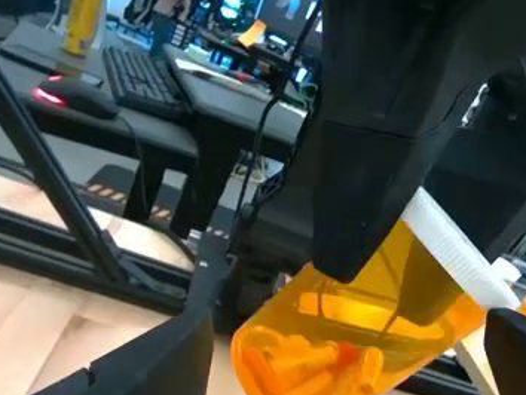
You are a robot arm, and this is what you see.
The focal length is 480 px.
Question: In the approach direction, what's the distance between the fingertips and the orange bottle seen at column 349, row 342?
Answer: 0.6 inches

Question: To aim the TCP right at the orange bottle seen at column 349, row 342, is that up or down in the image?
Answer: down

